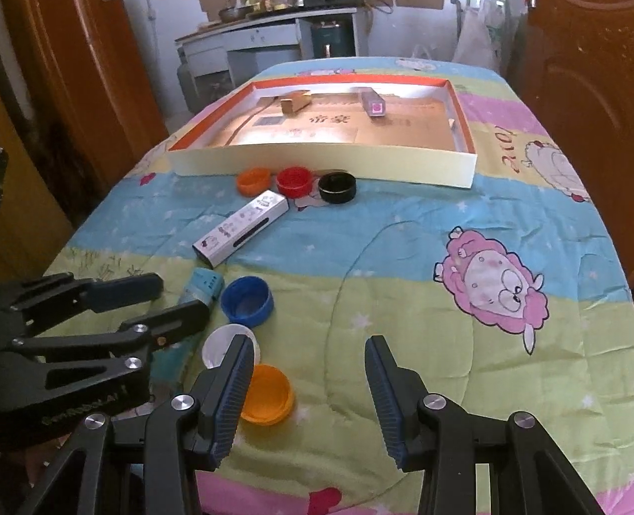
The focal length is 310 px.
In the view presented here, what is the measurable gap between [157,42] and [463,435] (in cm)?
317.8

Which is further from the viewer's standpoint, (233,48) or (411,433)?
(233,48)

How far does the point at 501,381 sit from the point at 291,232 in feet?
0.56

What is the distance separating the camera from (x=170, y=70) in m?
2.22

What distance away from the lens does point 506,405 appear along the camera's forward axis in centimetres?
12.0

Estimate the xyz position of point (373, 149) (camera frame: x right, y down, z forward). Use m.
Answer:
(0.045, -0.086, 0.233)

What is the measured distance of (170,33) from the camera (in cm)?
194.4

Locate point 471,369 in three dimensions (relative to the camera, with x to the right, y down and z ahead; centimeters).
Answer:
(8.0, 5.7, 13.7)

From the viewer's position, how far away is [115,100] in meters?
0.30

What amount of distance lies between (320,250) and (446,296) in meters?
0.09

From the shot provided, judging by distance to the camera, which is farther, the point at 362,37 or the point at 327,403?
the point at 362,37

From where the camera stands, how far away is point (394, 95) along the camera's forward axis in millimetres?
385

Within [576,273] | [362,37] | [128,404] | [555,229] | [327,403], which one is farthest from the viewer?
[362,37]

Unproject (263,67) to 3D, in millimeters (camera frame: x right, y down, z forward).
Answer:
(-377, -1353, 1872)

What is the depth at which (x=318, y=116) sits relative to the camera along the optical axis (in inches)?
13.71

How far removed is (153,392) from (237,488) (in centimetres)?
7.6

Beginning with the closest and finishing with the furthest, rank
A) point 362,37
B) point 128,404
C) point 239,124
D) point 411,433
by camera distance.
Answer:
1. point 411,433
2. point 128,404
3. point 239,124
4. point 362,37

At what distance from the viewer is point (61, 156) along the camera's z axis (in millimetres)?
263

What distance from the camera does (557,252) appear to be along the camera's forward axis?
0.18 meters

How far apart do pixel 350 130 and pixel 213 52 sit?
74.57 inches

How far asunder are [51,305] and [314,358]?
0.513ft

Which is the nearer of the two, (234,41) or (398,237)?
(398,237)

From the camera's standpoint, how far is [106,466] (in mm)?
48
